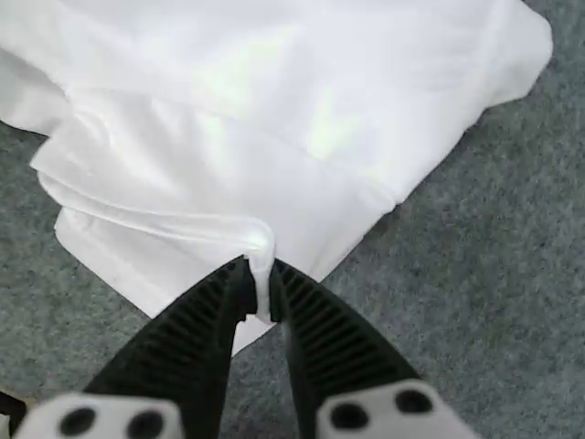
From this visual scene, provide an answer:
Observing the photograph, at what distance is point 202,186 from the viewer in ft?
0.592

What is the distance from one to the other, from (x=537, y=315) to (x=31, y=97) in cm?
28.3

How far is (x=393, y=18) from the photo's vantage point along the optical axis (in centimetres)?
18.2

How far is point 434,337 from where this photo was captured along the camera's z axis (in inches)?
9.27

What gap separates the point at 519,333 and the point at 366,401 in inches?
8.39

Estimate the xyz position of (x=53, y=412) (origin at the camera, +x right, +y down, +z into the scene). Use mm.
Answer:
(-41, 35, 73)

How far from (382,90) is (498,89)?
56 millimetres

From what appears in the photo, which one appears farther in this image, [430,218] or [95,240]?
[430,218]

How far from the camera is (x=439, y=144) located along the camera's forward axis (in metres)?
0.194

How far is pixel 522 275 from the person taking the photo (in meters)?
0.236

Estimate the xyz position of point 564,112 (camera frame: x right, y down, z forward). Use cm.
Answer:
(14.4, -5.3, 21.6)

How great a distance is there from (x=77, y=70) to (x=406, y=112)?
141mm

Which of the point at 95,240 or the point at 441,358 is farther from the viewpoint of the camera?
the point at 441,358

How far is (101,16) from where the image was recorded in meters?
0.163

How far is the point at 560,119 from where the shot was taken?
0.217 m

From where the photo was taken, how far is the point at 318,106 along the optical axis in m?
0.185

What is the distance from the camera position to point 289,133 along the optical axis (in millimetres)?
186

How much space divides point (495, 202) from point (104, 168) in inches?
7.63

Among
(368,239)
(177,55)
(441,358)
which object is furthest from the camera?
(441,358)

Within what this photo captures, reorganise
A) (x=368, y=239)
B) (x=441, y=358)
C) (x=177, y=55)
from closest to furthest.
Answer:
1. (x=177, y=55)
2. (x=368, y=239)
3. (x=441, y=358)

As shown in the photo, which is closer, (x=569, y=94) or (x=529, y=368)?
(x=569, y=94)

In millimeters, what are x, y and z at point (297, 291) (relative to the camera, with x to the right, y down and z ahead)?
(3, 21, 114)

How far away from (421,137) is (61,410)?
0.563ft
